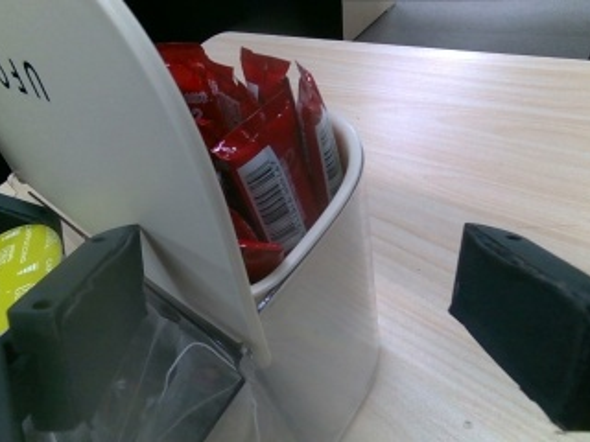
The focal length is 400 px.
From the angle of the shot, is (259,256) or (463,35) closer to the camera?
(259,256)

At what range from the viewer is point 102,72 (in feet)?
0.220

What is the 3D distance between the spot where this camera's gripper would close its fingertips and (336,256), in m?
0.012

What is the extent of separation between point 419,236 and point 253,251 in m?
0.191

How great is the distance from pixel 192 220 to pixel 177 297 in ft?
0.141

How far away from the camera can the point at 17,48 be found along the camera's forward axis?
85mm

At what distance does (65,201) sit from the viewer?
129mm

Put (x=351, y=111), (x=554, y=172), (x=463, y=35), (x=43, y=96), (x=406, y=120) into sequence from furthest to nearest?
(x=463, y=35) → (x=351, y=111) → (x=406, y=120) → (x=554, y=172) → (x=43, y=96)

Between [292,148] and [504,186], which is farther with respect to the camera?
[504,186]

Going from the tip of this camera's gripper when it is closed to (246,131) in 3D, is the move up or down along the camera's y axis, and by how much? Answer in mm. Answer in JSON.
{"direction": "up", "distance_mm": 30}

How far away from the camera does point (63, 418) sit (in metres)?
0.063

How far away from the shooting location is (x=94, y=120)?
0.262 ft

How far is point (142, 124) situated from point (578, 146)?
310 mm

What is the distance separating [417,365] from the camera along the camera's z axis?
209 mm

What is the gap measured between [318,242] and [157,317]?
66mm

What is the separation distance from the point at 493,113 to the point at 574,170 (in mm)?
81

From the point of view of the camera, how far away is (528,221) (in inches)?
9.93

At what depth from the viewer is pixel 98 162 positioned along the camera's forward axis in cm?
9.2

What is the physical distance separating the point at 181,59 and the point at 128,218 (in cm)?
9.4

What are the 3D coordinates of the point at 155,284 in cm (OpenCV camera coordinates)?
(-4.2, 1.9, 11.8)

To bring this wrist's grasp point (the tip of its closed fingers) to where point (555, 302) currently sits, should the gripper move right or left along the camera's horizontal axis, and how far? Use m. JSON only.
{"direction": "right", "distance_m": 0.042}

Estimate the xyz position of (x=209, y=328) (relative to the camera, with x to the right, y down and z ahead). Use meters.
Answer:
(-0.024, 0.030, 0.109)

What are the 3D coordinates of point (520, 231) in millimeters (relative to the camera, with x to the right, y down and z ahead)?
(135, 6, 250)

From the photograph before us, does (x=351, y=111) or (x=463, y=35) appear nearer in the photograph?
(x=351, y=111)

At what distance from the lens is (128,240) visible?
0.261ft

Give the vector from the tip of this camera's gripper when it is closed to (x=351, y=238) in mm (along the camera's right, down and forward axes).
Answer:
(16, -1, 9)

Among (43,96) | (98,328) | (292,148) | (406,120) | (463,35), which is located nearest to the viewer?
(98,328)
